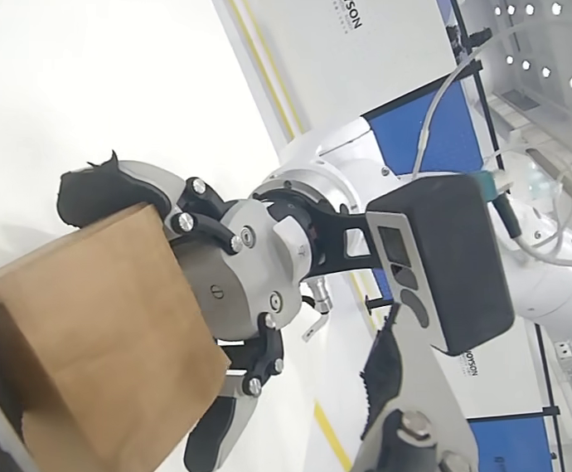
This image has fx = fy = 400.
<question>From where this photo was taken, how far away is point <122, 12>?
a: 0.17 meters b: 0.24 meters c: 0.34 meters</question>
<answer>c</answer>
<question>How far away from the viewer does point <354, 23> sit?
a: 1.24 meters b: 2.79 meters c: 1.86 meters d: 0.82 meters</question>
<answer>b</answer>
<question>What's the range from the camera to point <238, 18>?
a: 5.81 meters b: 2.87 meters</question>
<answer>b</answer>
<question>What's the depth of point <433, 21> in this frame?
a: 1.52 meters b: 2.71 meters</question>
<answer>b</answer>
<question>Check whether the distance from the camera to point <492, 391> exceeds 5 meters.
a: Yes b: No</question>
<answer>b</answer>
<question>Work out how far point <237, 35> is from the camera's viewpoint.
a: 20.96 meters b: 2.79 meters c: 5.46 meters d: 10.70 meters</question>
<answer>b</answer>
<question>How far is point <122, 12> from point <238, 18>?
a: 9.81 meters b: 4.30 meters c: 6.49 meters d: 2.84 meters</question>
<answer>d</answer>
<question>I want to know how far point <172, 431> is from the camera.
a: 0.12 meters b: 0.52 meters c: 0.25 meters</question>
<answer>a</answer>
